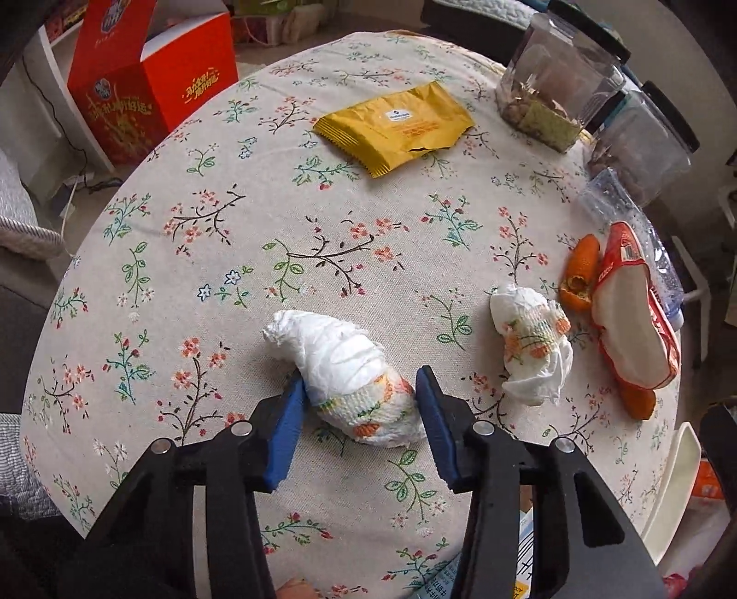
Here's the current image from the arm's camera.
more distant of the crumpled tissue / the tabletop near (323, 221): The tabletop
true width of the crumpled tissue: 3.7 cm
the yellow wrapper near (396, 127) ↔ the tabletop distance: 9.8 cm
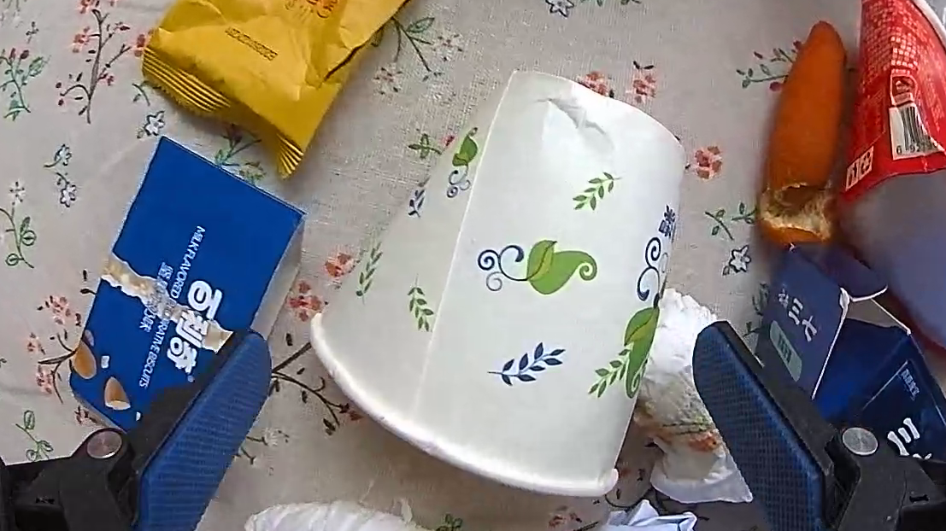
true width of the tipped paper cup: 6.4 cm
